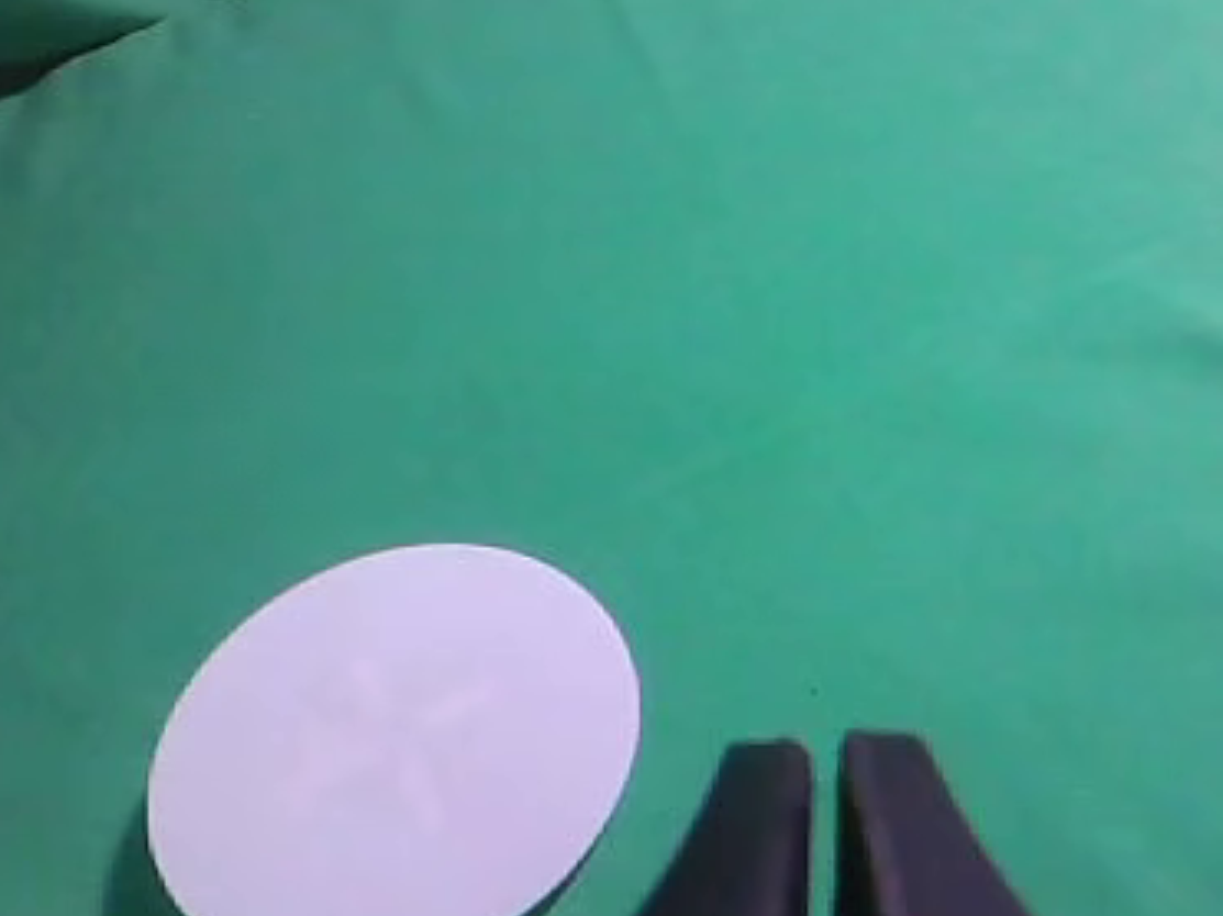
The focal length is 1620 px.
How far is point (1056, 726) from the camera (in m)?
0.361
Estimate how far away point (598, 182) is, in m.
0.530
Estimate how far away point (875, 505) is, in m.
0.415
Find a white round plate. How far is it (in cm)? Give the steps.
Position in the image: (397, 756)
Opposite edges: (160, 879), (626, 646)
Apparent size = √((626 - 160)² + (879 - 646)²) = 521 px
True size ≈ 11.8 cm
Depth = focal length · true size / apparent size = 1620 · 11.8 / 521 = 36.7 cm
